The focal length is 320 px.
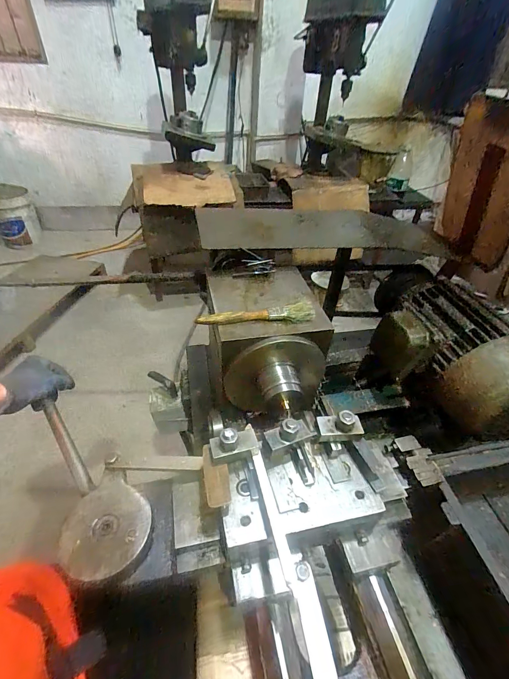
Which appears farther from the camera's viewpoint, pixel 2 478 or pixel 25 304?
pixel 25 304

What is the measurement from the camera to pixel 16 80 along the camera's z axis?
2.02 metres

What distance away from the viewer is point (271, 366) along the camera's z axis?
0.44 metres

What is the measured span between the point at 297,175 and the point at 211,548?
2.08 meters

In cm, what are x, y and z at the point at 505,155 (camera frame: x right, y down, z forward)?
(45.6, -33.4, 59.4)

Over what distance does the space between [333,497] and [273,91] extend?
2772 millimetres

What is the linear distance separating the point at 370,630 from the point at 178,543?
226 millimetres

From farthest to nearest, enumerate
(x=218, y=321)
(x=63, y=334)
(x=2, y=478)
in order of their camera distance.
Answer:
1. (x=63, y=334)
2. (x=2, y=478)
3. (x=218, y=321)

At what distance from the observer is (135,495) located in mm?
382

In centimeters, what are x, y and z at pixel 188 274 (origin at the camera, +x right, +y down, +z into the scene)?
(-13.4, -13.2, 66.0)

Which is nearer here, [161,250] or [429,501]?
[429,501]

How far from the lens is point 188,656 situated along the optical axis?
44.5 cm

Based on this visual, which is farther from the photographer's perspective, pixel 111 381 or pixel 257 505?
pixel 111 381

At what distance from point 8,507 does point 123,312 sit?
1.32 meters

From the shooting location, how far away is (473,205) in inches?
27.71

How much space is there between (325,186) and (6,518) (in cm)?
215.9

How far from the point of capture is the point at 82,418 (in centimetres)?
148.5

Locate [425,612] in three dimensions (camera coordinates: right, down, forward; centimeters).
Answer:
(24.0, 38.3, 45.4)

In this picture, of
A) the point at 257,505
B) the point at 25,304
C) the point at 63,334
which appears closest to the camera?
the point at 257,505

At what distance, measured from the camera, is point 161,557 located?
0.36 m

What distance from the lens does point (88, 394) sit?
5.205ft

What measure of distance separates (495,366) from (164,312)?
6.434 feet

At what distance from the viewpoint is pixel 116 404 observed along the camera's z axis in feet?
5.12
